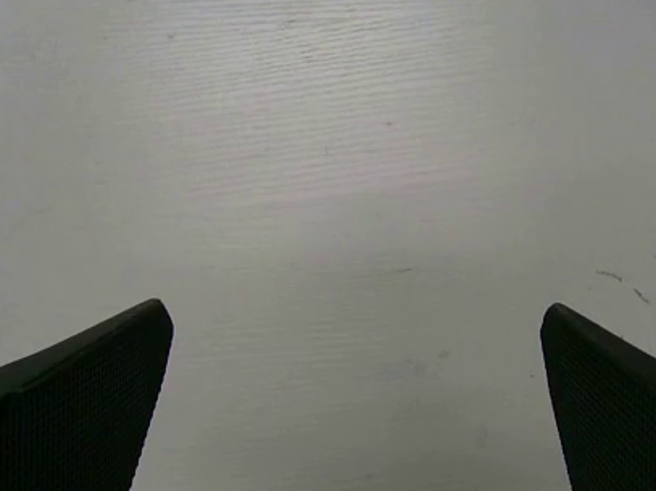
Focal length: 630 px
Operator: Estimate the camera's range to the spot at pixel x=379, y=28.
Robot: About 13.5 inches.
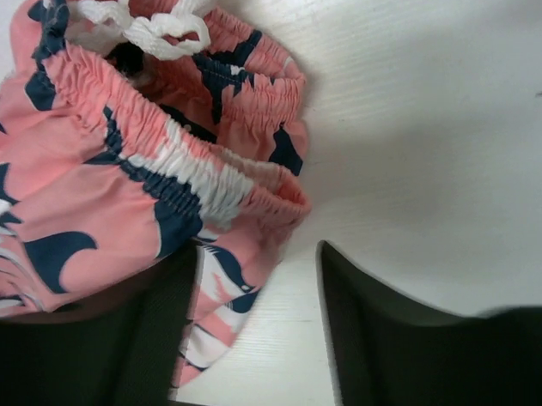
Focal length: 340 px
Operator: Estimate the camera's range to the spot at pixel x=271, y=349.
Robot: About 12.0 inches.
